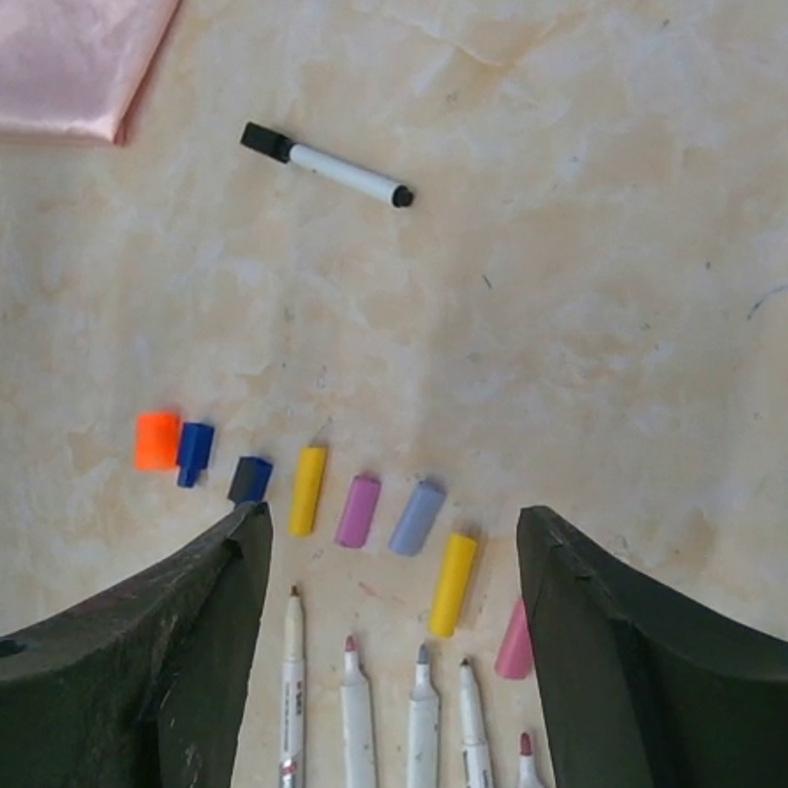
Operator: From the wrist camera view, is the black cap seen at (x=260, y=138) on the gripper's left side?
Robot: yep
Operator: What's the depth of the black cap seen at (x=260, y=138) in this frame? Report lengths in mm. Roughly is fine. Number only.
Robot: 333
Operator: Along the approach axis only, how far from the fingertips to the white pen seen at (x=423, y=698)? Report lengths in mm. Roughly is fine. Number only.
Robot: 12
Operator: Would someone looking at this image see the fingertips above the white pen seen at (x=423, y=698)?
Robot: yep
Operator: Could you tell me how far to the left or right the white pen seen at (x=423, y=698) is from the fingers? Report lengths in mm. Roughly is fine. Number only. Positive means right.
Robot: 8
